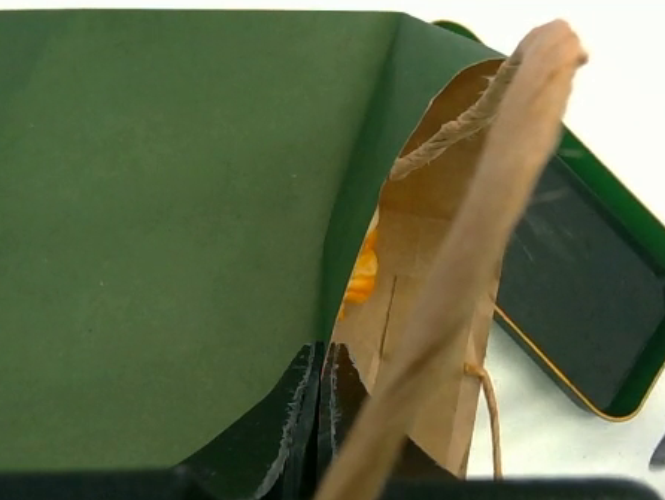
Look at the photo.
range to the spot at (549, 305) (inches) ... 16.7
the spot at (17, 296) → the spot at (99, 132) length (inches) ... 2.4
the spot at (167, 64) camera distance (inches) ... 7.8
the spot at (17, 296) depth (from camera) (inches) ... 7.6
